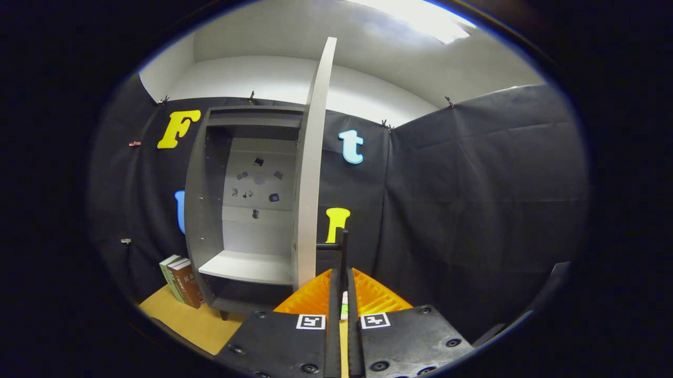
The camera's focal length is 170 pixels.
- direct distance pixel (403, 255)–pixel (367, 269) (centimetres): 30.1
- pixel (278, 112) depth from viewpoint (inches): 17.4
